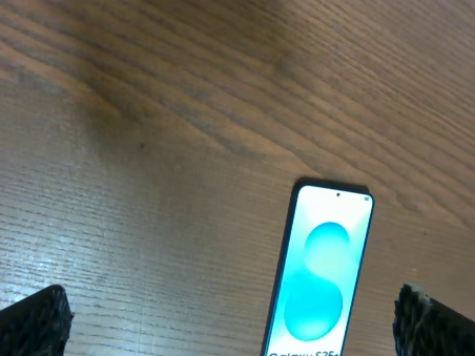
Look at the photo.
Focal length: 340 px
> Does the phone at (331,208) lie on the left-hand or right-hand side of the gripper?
right
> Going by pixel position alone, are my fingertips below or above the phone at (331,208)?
below
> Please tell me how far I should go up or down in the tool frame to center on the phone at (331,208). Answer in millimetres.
down by 61
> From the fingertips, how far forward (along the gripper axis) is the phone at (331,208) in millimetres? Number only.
166
